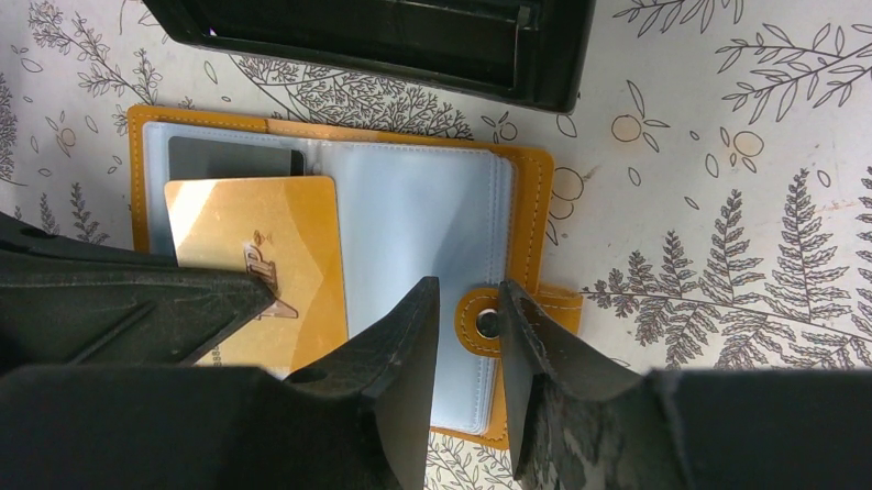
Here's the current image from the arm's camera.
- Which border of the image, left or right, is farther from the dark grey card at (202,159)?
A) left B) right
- B) right
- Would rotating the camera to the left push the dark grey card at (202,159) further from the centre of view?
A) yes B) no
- B) no
